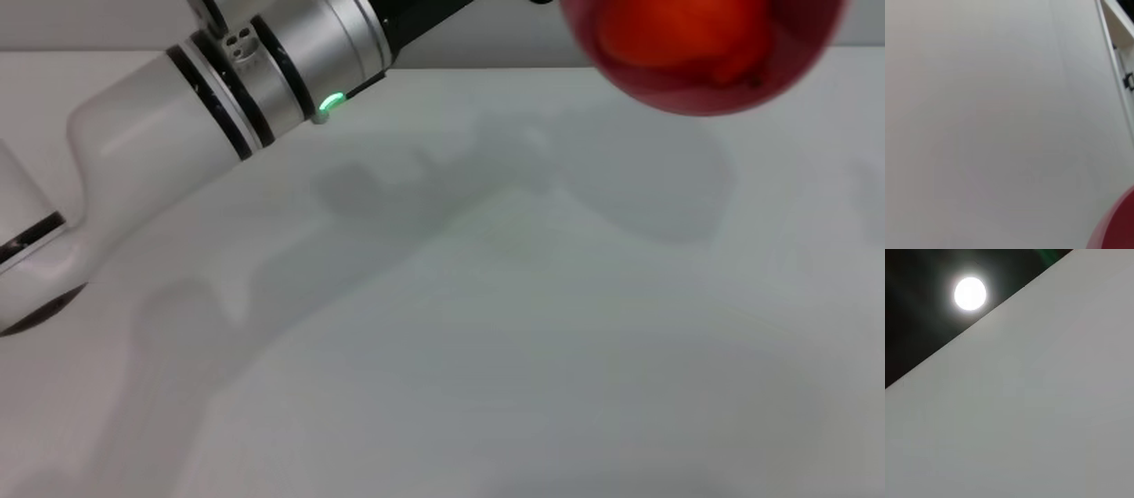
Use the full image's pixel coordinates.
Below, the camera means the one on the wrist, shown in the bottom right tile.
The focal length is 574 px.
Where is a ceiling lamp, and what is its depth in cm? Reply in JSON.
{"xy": [969, 293], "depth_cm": 379.0}
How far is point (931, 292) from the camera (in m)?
3.78
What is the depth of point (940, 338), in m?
3.94
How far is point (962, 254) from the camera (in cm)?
366.9
